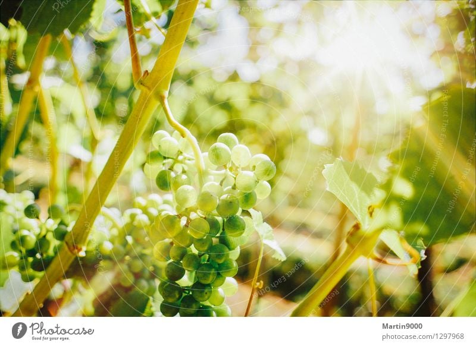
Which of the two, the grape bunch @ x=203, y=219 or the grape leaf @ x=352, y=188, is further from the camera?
The grape leaf.

